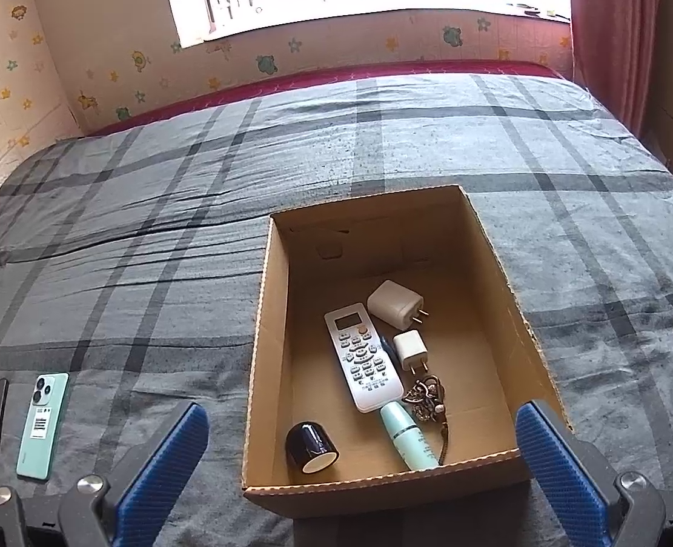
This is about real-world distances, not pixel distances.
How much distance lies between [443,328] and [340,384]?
129 mm

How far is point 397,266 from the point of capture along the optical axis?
464 millimetres

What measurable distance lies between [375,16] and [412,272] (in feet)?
3.717

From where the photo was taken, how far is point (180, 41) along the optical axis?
45.85 inches

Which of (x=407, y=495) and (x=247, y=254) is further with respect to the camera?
(x=247, y=254)

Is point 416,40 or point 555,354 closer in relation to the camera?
point 555,354

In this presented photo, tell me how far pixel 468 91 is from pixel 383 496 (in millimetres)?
928

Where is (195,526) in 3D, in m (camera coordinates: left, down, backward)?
(0.136, 0.231, -0.271)

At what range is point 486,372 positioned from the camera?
1.138ft

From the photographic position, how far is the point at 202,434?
0.106 metres

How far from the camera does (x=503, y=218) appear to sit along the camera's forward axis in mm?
509

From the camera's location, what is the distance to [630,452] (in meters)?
0.245

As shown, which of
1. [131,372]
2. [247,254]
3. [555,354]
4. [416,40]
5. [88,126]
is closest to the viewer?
[555,354]

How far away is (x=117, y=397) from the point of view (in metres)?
0.390

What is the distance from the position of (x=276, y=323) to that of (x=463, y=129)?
0.608 m

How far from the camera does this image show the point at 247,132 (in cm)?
84.0

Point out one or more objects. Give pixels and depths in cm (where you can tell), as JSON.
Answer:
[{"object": "dark blue cup", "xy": [311, 446], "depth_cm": 29.4}, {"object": "mint tube", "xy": [409, 435], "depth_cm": 29.5}, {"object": "open cardboard box", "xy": [269, 302], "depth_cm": 33.3}, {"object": "mint phone", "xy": [42, 426]}, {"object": "keychain", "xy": [426, 396], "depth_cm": 33.0}, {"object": "white remote", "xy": [363, 357], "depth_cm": 36.3}]

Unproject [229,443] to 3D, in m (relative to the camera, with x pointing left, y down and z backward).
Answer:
(0.109, 0.168, -0.335)
